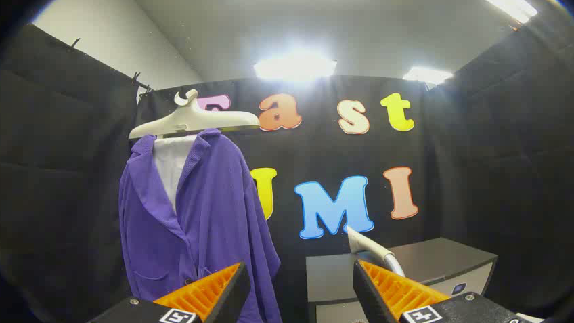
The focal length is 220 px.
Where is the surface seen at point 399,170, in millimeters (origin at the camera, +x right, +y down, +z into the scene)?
(577, 48, 1042)

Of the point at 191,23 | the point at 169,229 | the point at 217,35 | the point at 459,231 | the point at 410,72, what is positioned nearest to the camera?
the point at 169,229

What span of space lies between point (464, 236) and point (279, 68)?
3.11 meters

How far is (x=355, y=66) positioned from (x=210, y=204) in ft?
11.50

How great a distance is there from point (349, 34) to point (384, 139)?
2.23 metres

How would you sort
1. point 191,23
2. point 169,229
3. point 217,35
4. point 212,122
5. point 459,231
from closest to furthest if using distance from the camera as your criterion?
point 169,229 < point 212,122 < point 459,231 < point 191,23 < point 217,35

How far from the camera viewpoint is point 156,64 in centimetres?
188.9

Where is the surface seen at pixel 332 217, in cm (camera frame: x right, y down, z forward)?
(20.6, 29.4, 97.9)

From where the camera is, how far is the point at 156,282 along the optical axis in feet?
1.23

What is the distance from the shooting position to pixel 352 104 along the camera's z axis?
1.16 meters

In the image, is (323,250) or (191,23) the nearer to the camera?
(323,250)

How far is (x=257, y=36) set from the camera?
2.44m

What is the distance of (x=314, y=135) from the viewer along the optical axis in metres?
1.10

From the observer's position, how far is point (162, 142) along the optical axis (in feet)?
1.59

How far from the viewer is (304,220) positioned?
0.98 m

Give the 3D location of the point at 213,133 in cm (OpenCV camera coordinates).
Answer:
(-16.7, -7.5, 48.1)

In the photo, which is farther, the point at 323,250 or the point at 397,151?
the point at 397,151

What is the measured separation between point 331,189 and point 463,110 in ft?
2.93

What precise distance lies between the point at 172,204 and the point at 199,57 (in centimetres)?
305.4

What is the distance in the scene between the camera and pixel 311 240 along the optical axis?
37.57 inches

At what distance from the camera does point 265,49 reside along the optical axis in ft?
8.96

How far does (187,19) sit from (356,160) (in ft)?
8.47

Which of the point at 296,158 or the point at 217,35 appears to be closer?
the point at 296,158
